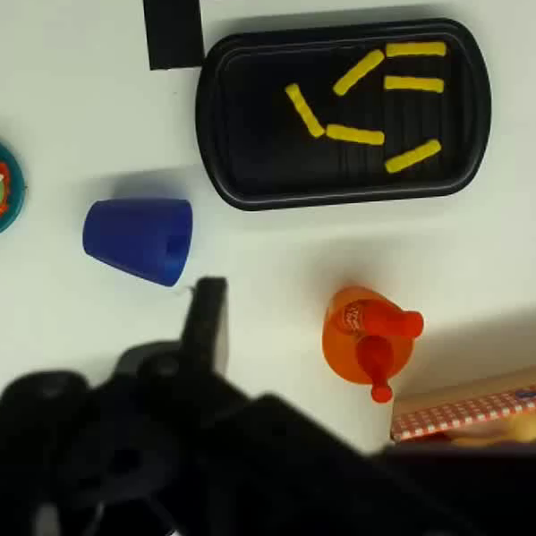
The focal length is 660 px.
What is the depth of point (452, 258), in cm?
62.4
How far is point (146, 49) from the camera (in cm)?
58.2
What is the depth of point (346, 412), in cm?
65.3
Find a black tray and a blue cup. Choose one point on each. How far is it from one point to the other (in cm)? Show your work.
Black tray: at (277, 167), depth ≈ 59.9 cm
Blue cup: at (139, 228), depth ≈ 55.1 cm
Difference in the image plane ≈ 12.9 cm
Depth difference = 59.9 - 55.1 = 4.8 cm
Distance = √(difference in the image plane² + depth difference²) = √(12.9² + 4.8²) = 13.8 cm
